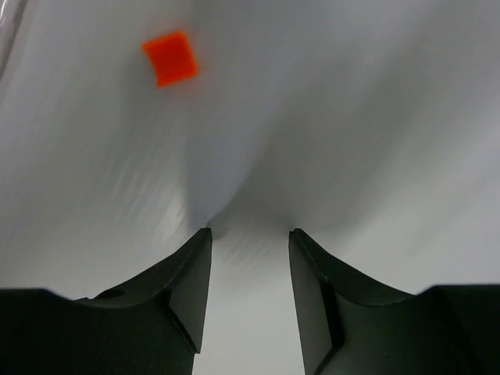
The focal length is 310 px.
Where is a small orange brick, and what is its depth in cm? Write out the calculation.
Position in the image: (170, 55)
Edge pixels: (163, 37), (178, 81)
Span in the image = √((178 − 163)² + (81 − 37)²) = 46 px
Physical span ≈ 1.6 cm
Depth = focal length × physical span ÷ span in the image = 310 × 1.6 ÷ 46 = 10.8 cm
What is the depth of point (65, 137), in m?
0.126
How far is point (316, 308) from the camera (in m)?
0.087
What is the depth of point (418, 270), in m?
0.163
